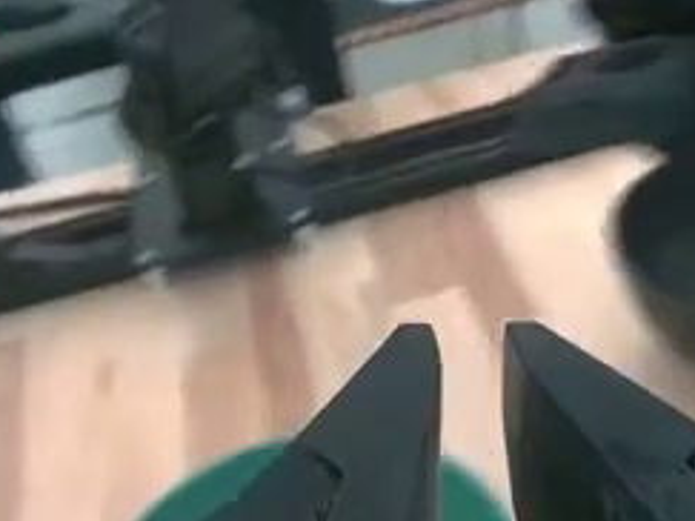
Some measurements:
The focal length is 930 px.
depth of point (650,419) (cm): 7.9
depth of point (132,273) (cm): 65.6
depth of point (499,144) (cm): 67.3
